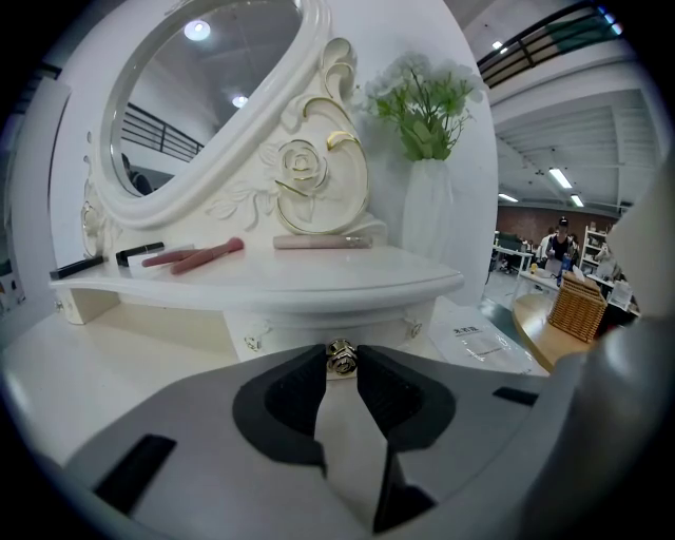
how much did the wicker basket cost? can't tell from the photo
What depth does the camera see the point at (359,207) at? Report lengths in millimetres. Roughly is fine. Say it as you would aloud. one hundred ninety-one millimetres
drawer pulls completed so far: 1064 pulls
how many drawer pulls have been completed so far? 1064 pulls
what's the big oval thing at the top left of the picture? it's a mirror in an ornate white frame.
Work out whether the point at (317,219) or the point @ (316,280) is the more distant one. the point at (317,219)
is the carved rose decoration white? yes, with some gold trim
